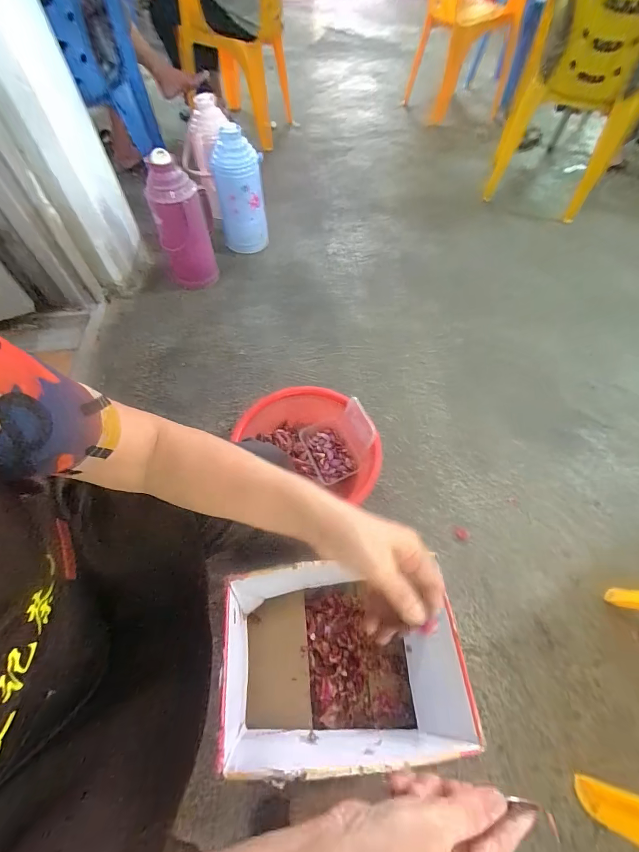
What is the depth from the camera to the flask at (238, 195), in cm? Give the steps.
Edge pixels: (229, 121), (244, 254)
True span across the view: about 47.2 cm
Span in the image = sqrt((244 - 229)^2 + (254 - 121)^2) = 134 px
Focal length: about 350 px
Distance = focal length * true span / span in the image = 350 * 47.2 / 134 = 123.3 cm
